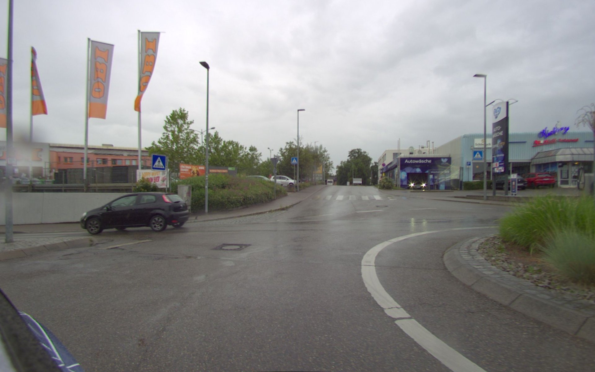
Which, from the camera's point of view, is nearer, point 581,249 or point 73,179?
point 581,249

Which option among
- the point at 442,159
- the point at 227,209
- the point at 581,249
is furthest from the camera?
the point at 442,159

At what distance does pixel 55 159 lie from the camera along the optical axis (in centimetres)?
5531

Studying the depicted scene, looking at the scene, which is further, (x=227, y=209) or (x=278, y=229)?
(x=227, y=209)

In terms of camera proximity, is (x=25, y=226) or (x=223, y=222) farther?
(x=25, y=226)

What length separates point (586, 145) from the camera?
108ft

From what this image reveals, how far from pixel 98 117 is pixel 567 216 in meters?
20.7

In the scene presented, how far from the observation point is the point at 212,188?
19.9 m

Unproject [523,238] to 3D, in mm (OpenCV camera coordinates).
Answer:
(4862, 1100, 6520)

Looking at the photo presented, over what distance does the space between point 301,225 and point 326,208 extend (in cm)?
693

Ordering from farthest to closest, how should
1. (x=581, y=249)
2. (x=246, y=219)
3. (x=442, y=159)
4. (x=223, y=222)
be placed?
(x=442, y=159) → (x=246, y=219) → (x=223, y=222) → (x=581, y=249)

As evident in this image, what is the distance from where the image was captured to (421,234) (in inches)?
362

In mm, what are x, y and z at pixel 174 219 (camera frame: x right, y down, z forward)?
(-4276, 1200, 11152)

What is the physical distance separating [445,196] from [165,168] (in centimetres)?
2035

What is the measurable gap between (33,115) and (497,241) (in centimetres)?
2440

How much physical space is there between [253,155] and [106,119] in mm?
60033

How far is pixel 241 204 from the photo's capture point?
18319mm

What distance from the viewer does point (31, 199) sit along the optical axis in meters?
18.1

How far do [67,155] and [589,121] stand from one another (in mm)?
69944

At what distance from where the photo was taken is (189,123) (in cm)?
4124

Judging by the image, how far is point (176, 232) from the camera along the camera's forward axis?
11.2 m

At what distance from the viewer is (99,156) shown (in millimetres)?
59445

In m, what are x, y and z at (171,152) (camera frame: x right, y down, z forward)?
(-15.01, -3.97, 38.33)
